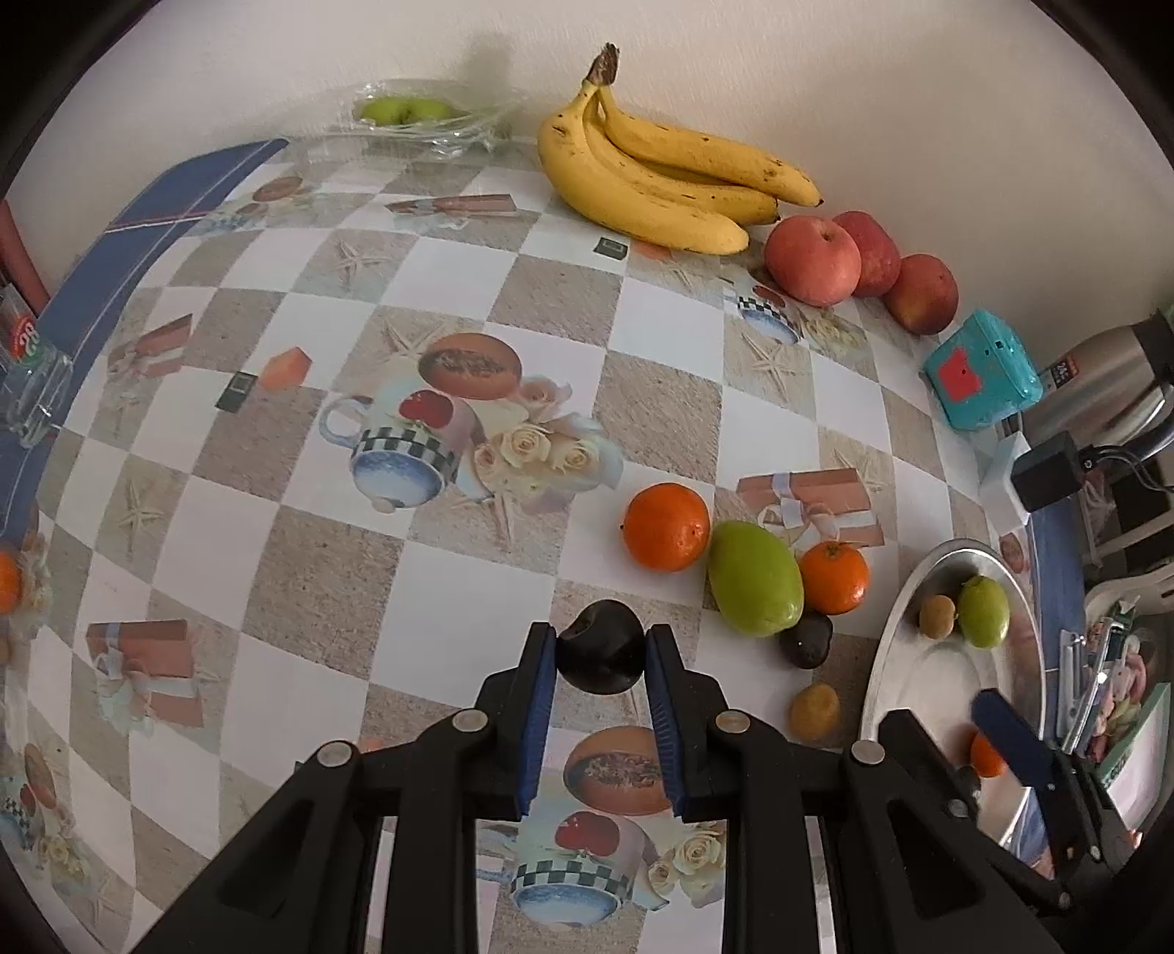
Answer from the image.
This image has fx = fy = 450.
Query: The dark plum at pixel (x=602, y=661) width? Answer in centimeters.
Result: 2.7 cm.
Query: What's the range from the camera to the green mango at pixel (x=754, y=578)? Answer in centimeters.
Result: 17.0 cm.
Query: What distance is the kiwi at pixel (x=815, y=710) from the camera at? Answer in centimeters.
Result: 16.9 cm.
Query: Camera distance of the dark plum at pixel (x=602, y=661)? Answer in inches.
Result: 4.6 in.
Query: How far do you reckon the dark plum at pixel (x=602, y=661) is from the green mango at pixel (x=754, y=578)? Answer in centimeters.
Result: 8.3 cm.
